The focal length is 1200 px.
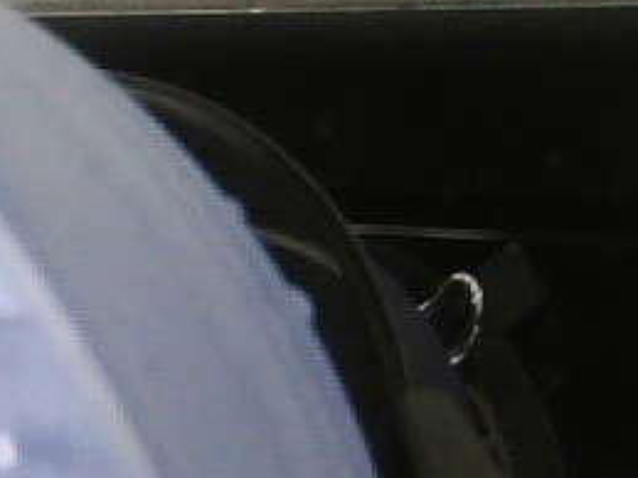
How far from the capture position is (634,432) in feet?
1.080

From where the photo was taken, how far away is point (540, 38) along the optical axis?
369 mm

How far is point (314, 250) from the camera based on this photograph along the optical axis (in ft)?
0.730

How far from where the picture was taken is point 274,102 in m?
0.397

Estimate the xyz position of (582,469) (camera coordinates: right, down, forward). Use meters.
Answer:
(0.072, 0.062, 0.331)

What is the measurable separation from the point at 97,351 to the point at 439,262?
0.293 m

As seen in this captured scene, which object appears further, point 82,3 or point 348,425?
point 82,3

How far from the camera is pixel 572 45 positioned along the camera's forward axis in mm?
365

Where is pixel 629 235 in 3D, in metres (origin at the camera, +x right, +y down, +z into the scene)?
(0.089, -0.001, 0.343)

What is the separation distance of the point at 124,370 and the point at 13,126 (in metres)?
0.020

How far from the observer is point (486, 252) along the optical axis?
1.171 feet

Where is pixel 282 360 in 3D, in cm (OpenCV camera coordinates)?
(-0.3, 0.9, 9.3)

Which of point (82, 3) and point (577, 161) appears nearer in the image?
point (577, 161)

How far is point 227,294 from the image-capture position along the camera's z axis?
90mm

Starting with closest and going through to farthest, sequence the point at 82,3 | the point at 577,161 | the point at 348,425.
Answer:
the point at 348,425 → the point at 577,161 → the point at 82,3

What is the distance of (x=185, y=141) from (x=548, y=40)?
0.177 meters

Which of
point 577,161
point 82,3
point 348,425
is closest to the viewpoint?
point 348,425

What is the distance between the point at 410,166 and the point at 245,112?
0.064 metres

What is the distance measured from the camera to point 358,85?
38.6 centimetres

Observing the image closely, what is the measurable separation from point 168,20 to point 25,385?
282 millimetres

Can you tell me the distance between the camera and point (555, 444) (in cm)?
33.3
